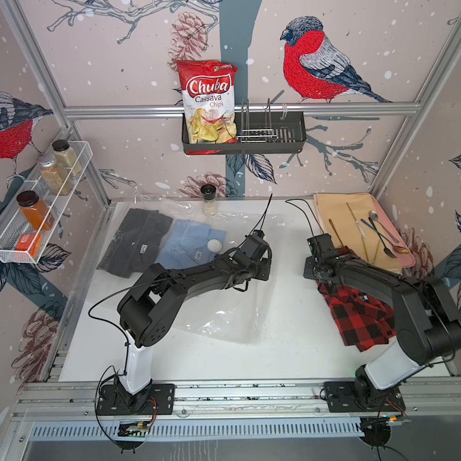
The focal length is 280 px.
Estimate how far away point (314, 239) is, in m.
0.772
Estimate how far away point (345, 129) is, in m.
1.066
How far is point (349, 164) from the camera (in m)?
1.192
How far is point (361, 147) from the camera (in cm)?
113.2
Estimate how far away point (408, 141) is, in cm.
102.8
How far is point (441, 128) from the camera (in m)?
0.995
